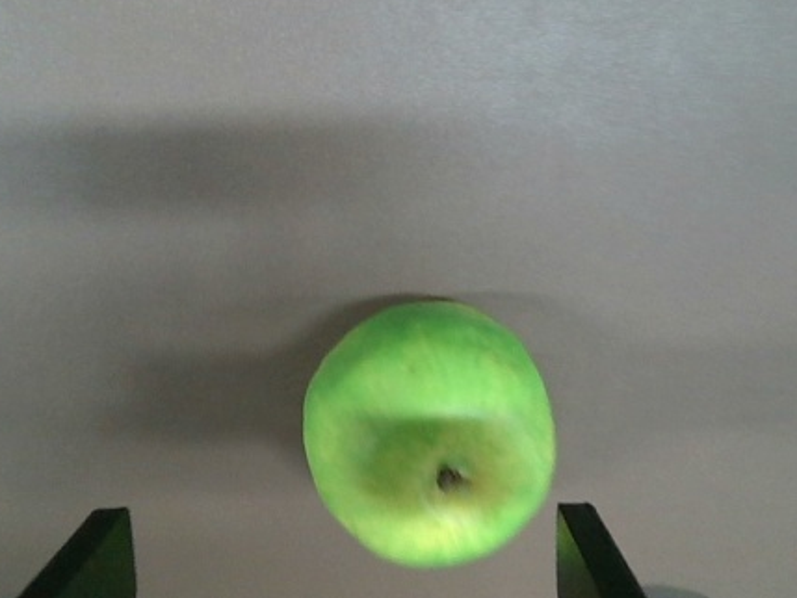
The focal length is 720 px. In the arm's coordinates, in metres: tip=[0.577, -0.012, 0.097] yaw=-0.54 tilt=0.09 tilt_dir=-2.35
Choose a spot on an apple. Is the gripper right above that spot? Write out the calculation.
Apple: pixel (430, 431)
Spot straight below the gripper: (355, 441)
Error right in the image ≈ 0.021 m
Error up in the image ≈ 0.004 m
Image right, in the arm's axes = (cos(yaw), sin(yaw)) = (cos(-0.54), sin(-0.54)) = (0.858, -0.514)
Image up, in the arm's axes = (-sin(yaw), cos(yaw)) = (0.514, 0.858)
Move = error right × image right + error up × image up = 0.021 × (0.858, -0.514) + 0.004 × (0.514, 0.858) = (0.020, -0.007) m
New position = tip + move = (0.577, -0.012) + (0.020, -0.007) = (0.597, -0.019) m
Distance to move = √(0.020² + (-0.007)²) = 0.021 m
Lined up (within 0.02 m)? 0.021 ≥ 0.02, so no
